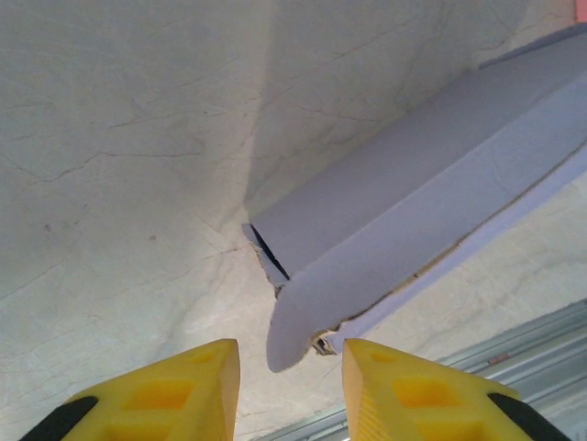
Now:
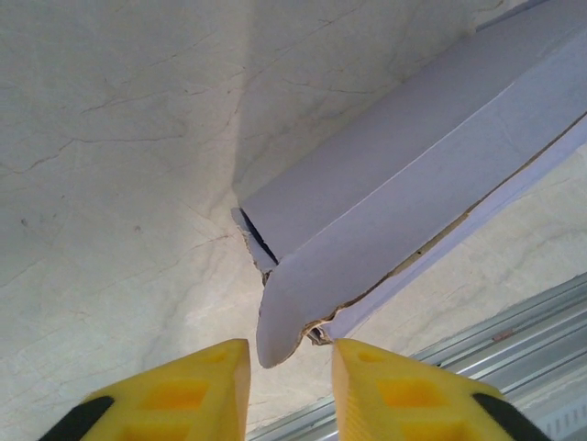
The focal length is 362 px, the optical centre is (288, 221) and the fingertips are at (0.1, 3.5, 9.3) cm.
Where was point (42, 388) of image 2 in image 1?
[52, 386]
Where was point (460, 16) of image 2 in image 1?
[464, 53]
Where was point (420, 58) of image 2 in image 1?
[425, 90]
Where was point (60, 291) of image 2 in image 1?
[75, 294]
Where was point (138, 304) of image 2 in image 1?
[149, 310]
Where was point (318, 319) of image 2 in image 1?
[325, 329]
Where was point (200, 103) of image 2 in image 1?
[218, 124]
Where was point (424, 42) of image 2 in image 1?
[429, 76]
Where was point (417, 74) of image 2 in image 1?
[421, 107]
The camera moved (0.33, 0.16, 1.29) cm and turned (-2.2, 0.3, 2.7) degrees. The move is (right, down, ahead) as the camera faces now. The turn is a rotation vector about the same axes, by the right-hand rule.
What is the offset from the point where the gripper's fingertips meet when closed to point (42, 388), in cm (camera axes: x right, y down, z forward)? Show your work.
Match in image 1: (52, 386)
Lens distortion: small
Without the rotation = (52, 386) rotated by (2.2, -0.3, -2.7) degrees = (61, 381)
Disparity in x = 61 - 42 = 19 px
Pixels from centre = 61 - 288 = -227 px
Depth = (focal length * move right - pixels from centre * move ahead) / disparity = (362 * 0.33 - (-227) * 1.29) / 19 = (119.46 - (-292.83)) / 19 = 412.29 / 19 = 21.7 cm
Right of the camera ≈ -15.0 cm
Down from the camera ≈ 10.1 cm
Offset = (right, down, depth) - fingertips = (-15.0, 10.1, 21.7) - (0.1, 3.5, 9.3) = (-15.1, 6.6, 12.4) cm
Between the fingers? no
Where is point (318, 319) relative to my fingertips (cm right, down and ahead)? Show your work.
Match in image 1: (325, 329)
Lens distortion: small
Without the rotation = (325, 329) rotated by (2.2, -0.3, -2.7) degrees = (327, 312)
Disparity in x = 327 - 318 = 9 px, too small to triangulate
Depth ≈ 9.9 cm
Right of the camera = (x - centre x) * depth / focal length = (318 - 288) * 9.9 / 362 = 0.8 cm
Down from the camera = (y - centre y) * depth / focal length = (319 - 221) * 9.9 / 362 = 2.7 cm
Offset = (right, down, depth) - fingertips = (0.8, 2.7, 9.9) - (0.1, 3.5, 9.3) = (0.7, -0.8, 0.6) cm
Between the fingers? maybe
